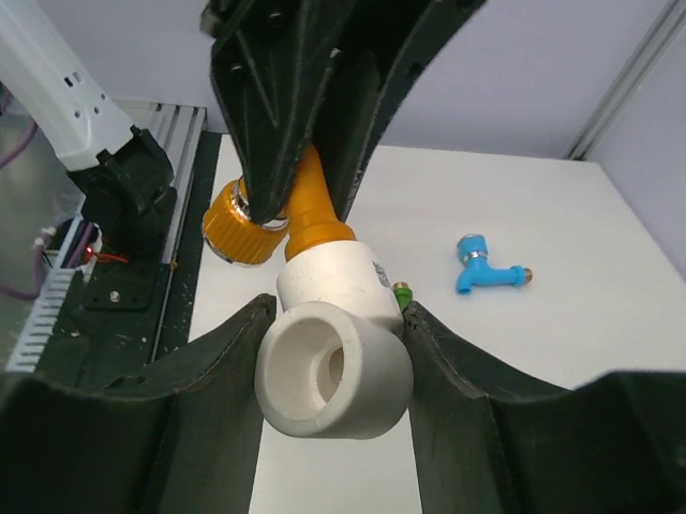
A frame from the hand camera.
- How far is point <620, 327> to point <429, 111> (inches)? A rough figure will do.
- 18 inches.
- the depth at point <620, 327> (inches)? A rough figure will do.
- 21 inches.
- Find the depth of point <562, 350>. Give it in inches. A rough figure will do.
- 20 inches.
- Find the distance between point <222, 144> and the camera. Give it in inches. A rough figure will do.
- 26 inches.
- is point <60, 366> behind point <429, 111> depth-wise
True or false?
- False.
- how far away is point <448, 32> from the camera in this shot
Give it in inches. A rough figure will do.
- 7 inches.
